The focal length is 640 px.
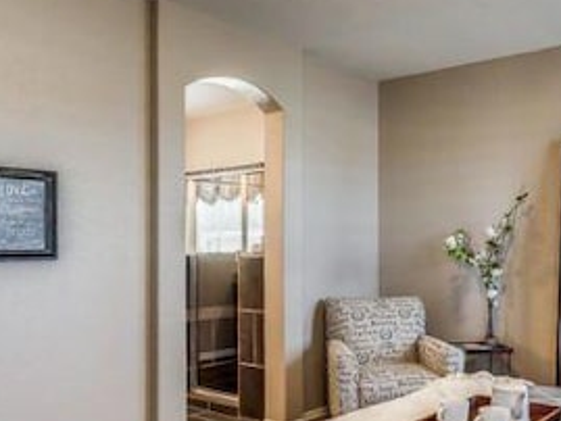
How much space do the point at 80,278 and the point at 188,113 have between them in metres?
3.08

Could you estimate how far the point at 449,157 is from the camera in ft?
15.9

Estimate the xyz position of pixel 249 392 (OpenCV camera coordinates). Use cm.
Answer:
(-22, 141, 502)

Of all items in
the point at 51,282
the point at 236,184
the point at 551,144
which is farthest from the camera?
the point at 236,184

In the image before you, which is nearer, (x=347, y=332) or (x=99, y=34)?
(x=99, y=34)

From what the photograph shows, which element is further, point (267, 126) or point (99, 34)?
point (267, 126)

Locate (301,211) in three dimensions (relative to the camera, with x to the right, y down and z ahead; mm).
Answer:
(173, 12, 4675)

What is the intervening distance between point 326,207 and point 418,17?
1593 millimetres

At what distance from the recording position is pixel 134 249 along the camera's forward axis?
3.84m

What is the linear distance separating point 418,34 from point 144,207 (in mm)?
2050

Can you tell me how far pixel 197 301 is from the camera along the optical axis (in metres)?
5.62

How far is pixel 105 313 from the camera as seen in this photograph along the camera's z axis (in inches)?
146

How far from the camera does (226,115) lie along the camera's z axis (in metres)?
6.21

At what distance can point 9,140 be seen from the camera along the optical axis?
3.40 meters

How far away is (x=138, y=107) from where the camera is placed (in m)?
3.91

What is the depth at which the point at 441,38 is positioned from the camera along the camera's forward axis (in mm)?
4253

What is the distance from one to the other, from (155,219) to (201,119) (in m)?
2.80

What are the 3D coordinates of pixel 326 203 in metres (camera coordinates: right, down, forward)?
(0.37, -0.05, 4.88)

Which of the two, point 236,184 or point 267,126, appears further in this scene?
point 236,184

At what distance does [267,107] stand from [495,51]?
1.67 m

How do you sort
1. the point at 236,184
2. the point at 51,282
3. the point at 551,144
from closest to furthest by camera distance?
the point at 51,282, the point at 551,144, the point at 236,184

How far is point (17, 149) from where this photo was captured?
11.3 feet

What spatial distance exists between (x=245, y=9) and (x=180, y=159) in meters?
0.97
